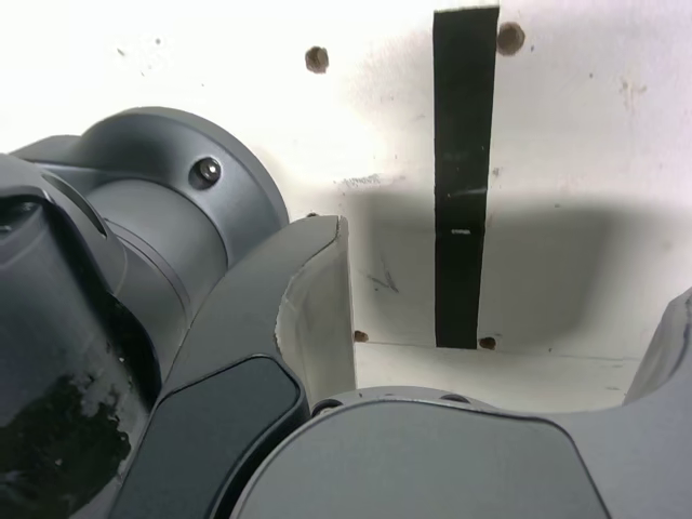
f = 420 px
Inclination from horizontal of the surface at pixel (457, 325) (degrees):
1
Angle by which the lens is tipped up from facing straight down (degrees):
37
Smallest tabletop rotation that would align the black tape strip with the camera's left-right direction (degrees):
83
